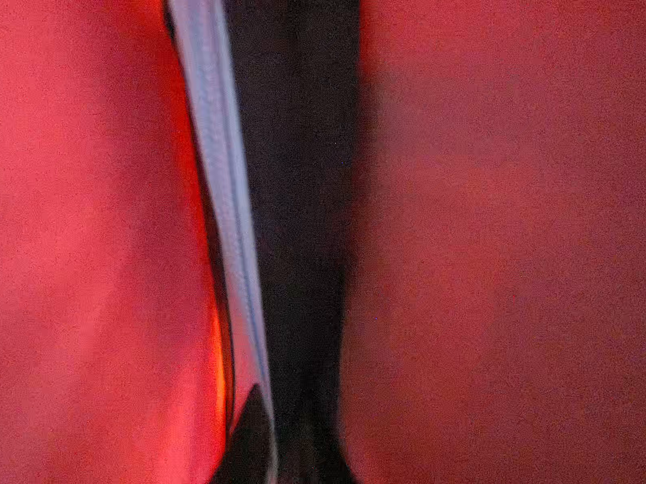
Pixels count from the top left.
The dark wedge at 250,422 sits 2.2 cm from the gripper's fingertips.
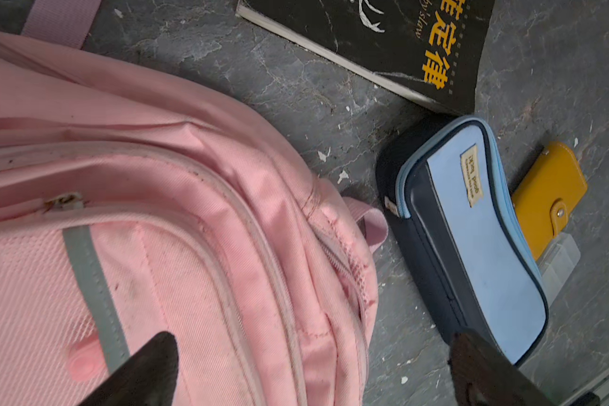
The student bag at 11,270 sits 13.3 cm from the gripper's fingertips.
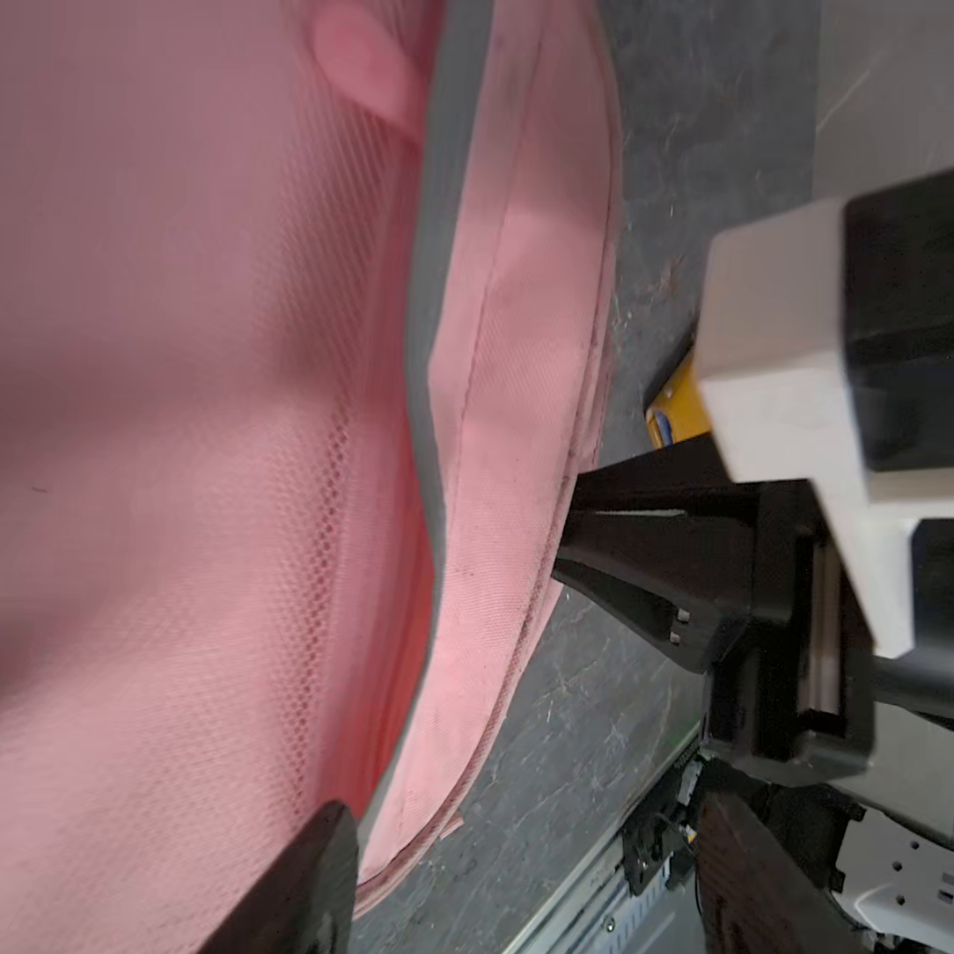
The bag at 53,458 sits 9.2 cm from the gripper's fingertips.
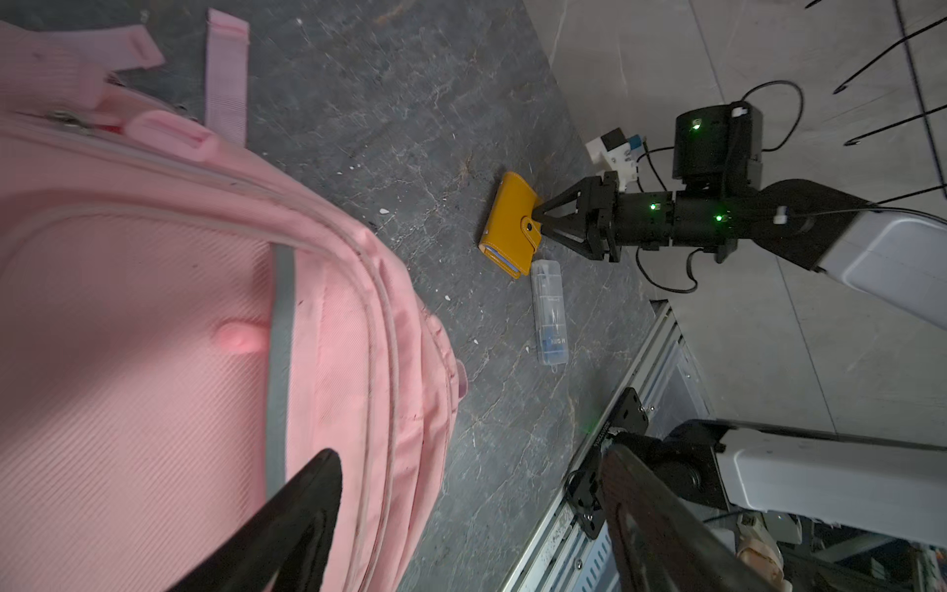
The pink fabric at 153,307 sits 14.9 cm from the gripper's fingertips.
